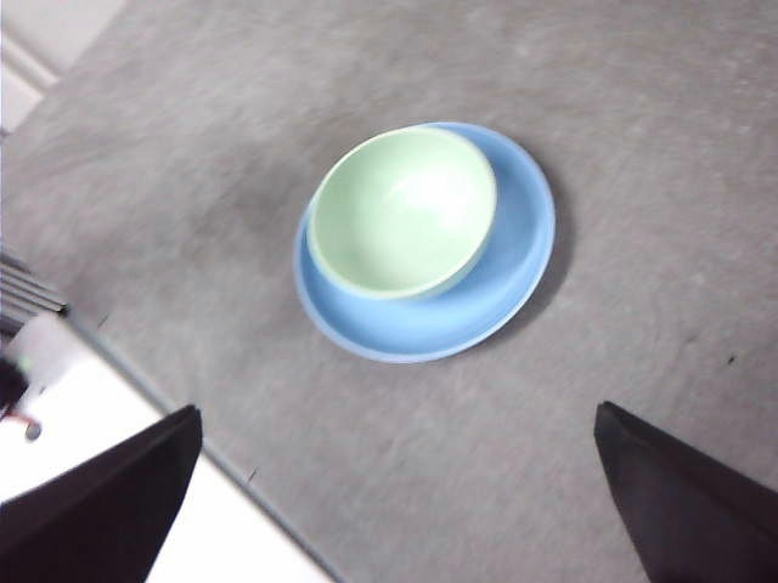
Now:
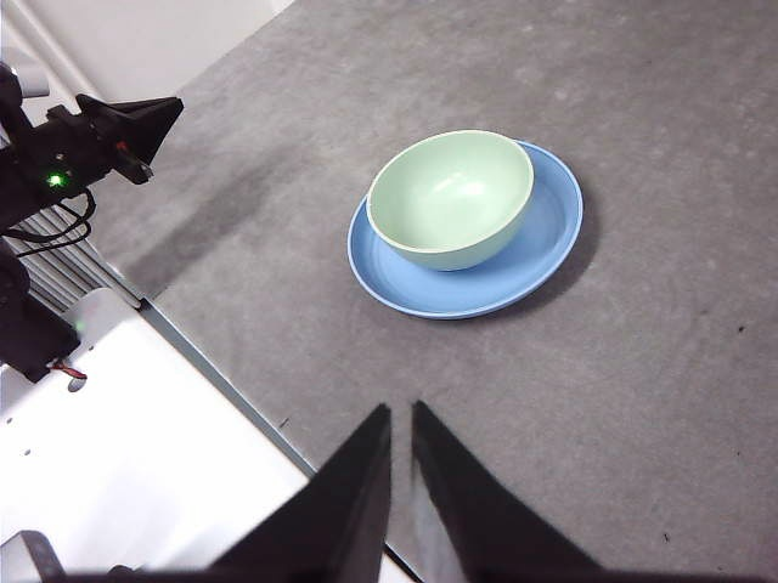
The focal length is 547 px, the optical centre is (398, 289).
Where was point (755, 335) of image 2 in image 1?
[746, 368]
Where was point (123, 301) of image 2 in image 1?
[68, 332]
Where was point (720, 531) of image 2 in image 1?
out of view
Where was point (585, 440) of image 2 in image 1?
[565, 493]
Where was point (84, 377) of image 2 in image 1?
[39, 425]
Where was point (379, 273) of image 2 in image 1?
[336, 298]
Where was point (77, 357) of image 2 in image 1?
[28, 402]
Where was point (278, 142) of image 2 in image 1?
[207, 122]
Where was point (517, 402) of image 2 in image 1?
[493, 450]
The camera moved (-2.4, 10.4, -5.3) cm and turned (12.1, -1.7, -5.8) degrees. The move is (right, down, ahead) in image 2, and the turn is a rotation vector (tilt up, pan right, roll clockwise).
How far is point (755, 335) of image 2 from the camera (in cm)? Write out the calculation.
Same point in image 1: (746, 368)
Lens distortion: small
Without the rotation = (746, 368) rotated by (-12.1, 1.7, 5.8) degrees = (776, 534)
Parallax in y = 534 − 335 = 199 px
Pixels from centre = 534 − 289 = 245 px
Depth = (focal length × move down − pixels from centre × move ahead) ÷ parallax = (547 × 10.4 − 245 × (-5.3)) ÷ 199 = (5688.8 − (-1298.5)) ÷ 199 = 6987.3 ÷ 199 = 35.1 cm
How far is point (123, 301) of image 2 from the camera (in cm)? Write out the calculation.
Same point in image 1: (68, 332)
Lens distortion: small
Without the rotation = (68, 332) rotated by (-12.1, 1.7, 5.8) degrees = (71, 416)
Parallax in y = 416 − 301 = 115 px
Pixels from centre = 416 − 289 = 127 px
Depth = (focal length × move down − pixels from centre × move ahead) ÷ parallax = (547 × 10.4 − 127 × (-5.3)) ÷ 115 = (5688.8 − (-673.1)) ÷ 115 = 6361.9 ÷ 115 = 55.3 cm
